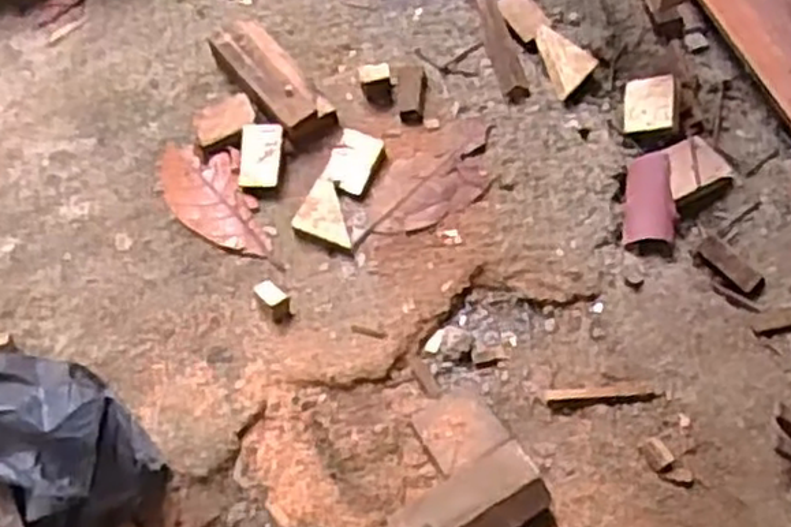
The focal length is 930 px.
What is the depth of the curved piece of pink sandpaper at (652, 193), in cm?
86.2
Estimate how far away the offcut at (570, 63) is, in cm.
94.6
